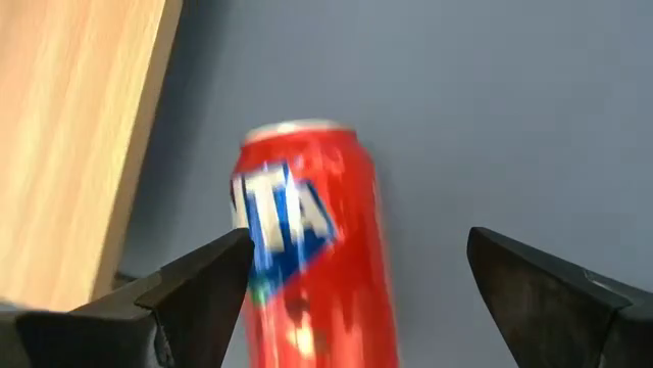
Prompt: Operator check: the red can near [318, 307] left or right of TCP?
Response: left

